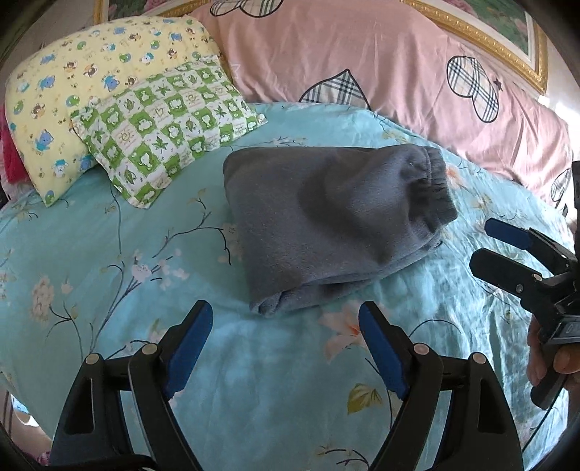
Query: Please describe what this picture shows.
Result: A folded grey garment lies on a bed with a blue floral cover, with patterned pillows and a pink fabric piece behind it and black gripper parts in the foreground and at the right.
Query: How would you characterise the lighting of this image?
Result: Bright and fairly even.
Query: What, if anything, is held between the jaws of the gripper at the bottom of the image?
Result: Nothing.
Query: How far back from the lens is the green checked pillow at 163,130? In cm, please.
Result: 29.1
